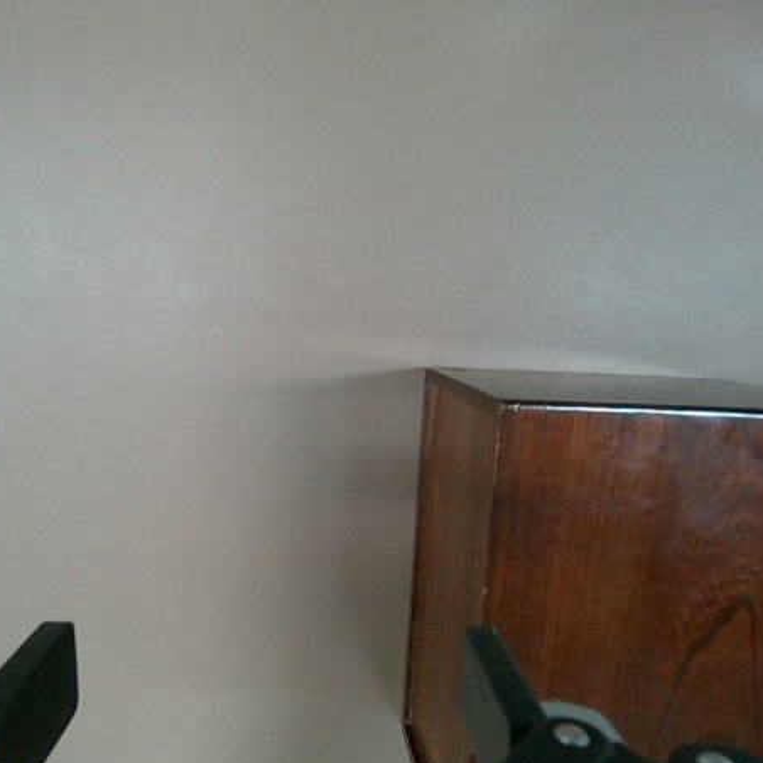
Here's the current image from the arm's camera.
Straight-line range from the fingertips to the block: 30 centimeters.
